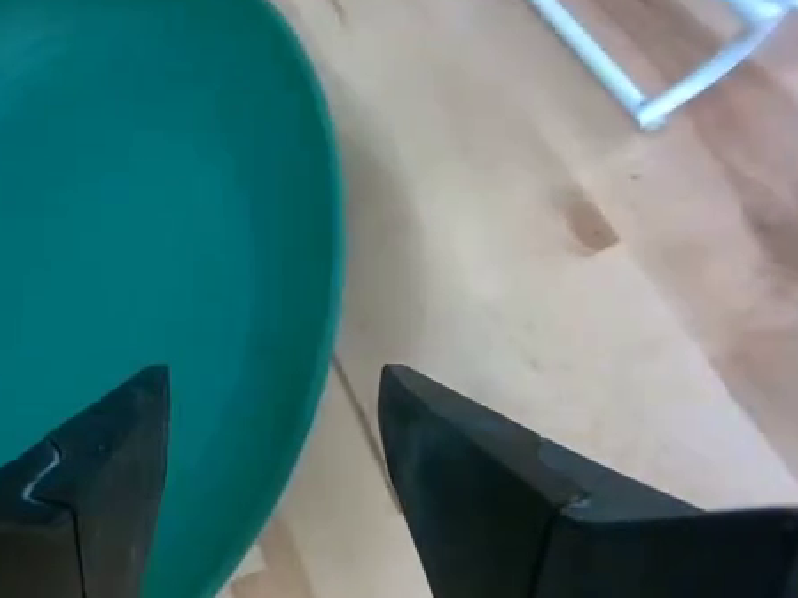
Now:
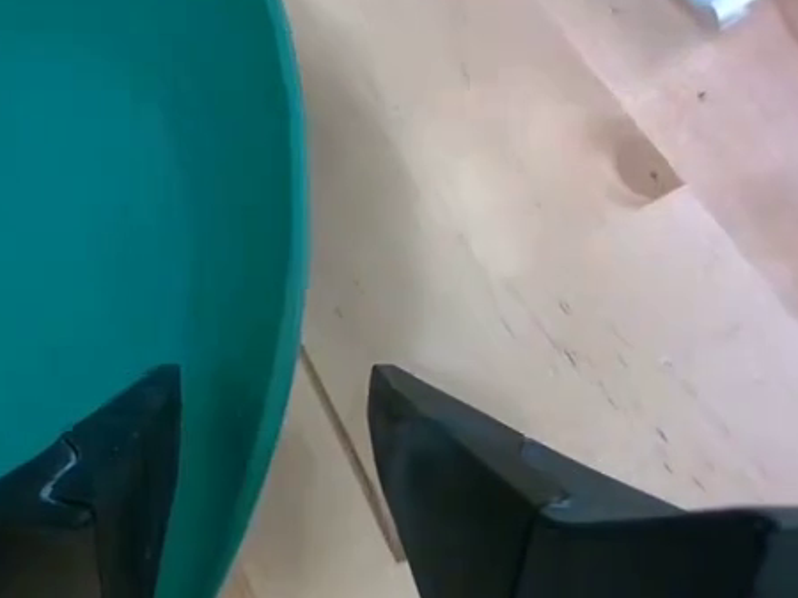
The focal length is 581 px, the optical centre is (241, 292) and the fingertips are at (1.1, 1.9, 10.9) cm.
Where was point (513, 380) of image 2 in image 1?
[490, 381]
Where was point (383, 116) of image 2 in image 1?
[399, 177]
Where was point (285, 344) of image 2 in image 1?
[323, 350]
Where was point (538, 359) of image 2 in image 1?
[509, 366]
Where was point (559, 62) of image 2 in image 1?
[532, 146]
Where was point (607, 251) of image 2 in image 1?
[562, 287]
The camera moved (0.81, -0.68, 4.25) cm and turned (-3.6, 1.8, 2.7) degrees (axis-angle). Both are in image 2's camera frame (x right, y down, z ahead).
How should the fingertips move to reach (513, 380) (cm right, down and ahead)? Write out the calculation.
In image 1: (490, 381)
Lens distortion: small
Without the rotation = (490, 381) rotated by (3.6, -1.8, -2.7) degrees = (470, 332)
Shift in y = 332 − 380 = -48 px
Pixels from centre = 332 − 292 = 40 px
Depth = (focal length × move down − pixels from centre × move ahead) ÷ shift = (581 × (-0.68) − 40 × 4.25) ÷ (-48) = (-395.08 − 170) ÷ (-48) = -565.08 ÷ (-48) = 11.8 cm
Right of the camera = (x − centre x) × depth ÷ focal length = (513 − 241) × 11.8 ÷ 581 = 5.5 cm
Down from the camera = (y − centre y) × depth ÷ focal length = (380 − 292) × 11.8 ÷ 581 = 1.8 cm
From the fingertips = (right, down, depth) − fingertips = (5.5, 1.8, 11.8) − (1.1, 1.9, 10.9) = (4.4, -0.1, 0.9) cm
Between the fingers? maybe
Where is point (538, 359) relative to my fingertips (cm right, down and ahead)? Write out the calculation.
In image 1: (509, 366)
Lens distortion: small
Without the rotation = (509, 366) rotated by (3.6, -1.8, -2.7) degrees = (488, 316)
Shift in x = 488 − 538 = -50 px
Pixels from centre = 488 − 241 = 247 px
Depth = (focal length × move right − pixels from centre × move ahead) ÷ shift = (581 × 0.81 − 247 × 4.25) ÷ (-50) = (470.61 − 1049.75) ÷ (-50) = -579.14 ÷ (-50) = 11.6 cm
Right of the camera = (x − centre x) × depth ÷ focal length = (538 − 241) × 11.6 ÷ 581 = 5.9 cm
Down from the camera = (y − centre y) × depth ÷ focal length = (359 − 292) × 11.6 ÷ 581 = 1.3 cm
From the fingertips = (right, down, depth) − fingertips = (5.9, 1.3, 11.6) − (1.1, 1.9, 10.9) = (4.8, -0.6, 0.7) cm
Between the fingers? maybe
